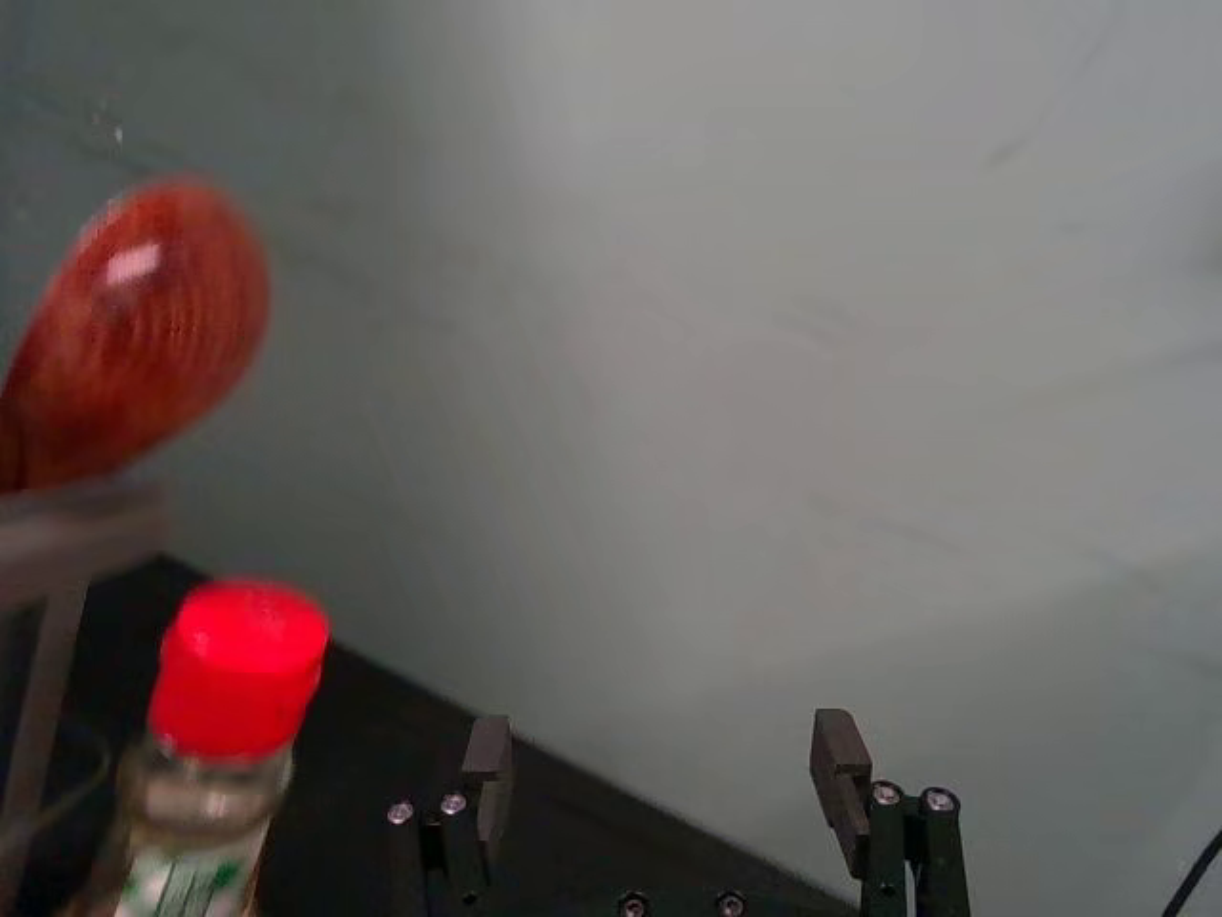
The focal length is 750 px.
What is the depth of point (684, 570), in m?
0.697
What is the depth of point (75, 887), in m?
0.255
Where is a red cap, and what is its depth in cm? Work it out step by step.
Location: (243, 644)
Endpoints: (222, 754), (256, 584)
Apparent span = √((256 − 222)² + (754 − 584)²) = 173 px
Actual span ≈ 3.6 cm
Depth = focal length × actual span ÷ apparent span = 750 × 3.6 ÷ 173 = 15.6 cm
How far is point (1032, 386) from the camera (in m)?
0.611
